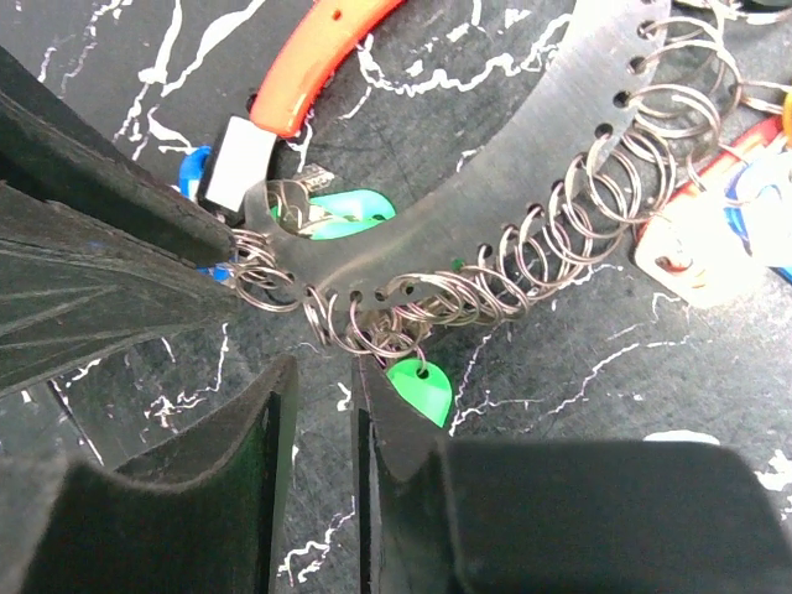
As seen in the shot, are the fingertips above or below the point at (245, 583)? above
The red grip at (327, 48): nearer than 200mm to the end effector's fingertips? yes
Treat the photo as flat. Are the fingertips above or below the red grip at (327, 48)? below
